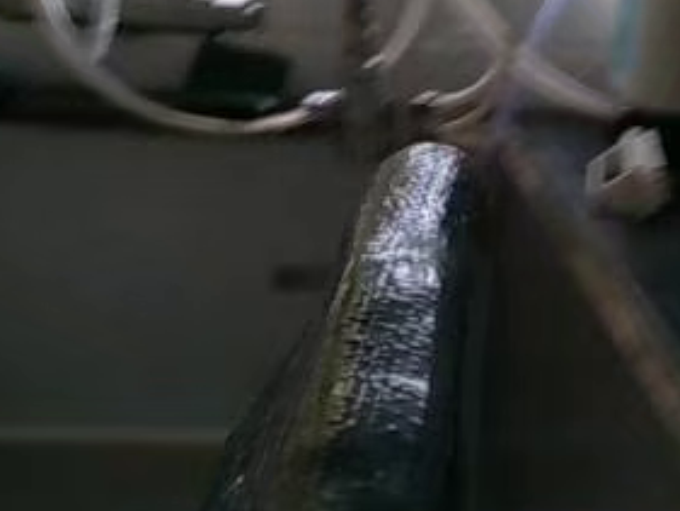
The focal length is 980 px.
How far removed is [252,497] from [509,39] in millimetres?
506

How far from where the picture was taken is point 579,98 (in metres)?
0.591

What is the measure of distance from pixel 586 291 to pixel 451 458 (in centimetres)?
34.3

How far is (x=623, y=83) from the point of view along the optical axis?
0.569 meters

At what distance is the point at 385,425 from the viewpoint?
0.198ft

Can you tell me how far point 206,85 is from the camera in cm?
65.4

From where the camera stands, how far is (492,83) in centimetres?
52.6

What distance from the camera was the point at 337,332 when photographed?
6.7 cm

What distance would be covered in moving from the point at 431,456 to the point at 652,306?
1.022 feet

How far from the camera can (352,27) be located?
493mm

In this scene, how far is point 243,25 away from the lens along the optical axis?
61.7cm

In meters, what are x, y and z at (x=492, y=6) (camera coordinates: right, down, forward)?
(0.094, -0.154, 0.580)

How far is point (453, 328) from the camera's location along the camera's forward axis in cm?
6.8

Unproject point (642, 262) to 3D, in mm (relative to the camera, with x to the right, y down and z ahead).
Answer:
(127, 3, 396)

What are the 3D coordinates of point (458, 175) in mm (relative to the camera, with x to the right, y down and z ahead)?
(11, -7, 85)

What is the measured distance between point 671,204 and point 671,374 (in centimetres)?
19.3
